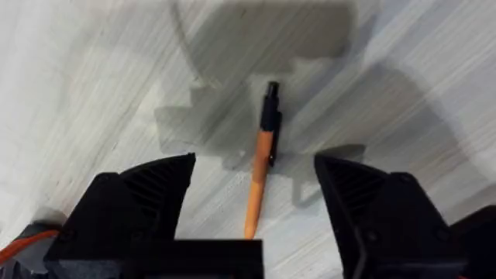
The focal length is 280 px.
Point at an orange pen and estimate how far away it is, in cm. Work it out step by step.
Position in the image: (266, 150)
Endpoints: (254, 159), (273, 162)
Span in pixels = √((273 − 254)² + (162 − 159)²) = 19 px
True span ≈ 1.4 cm
Distance = focal length × true span / span in pixels = 280 × 1.4 / 19 = 20.6 cm
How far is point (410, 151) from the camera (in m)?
0.20
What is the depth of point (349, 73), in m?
0.18
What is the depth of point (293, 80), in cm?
18.4
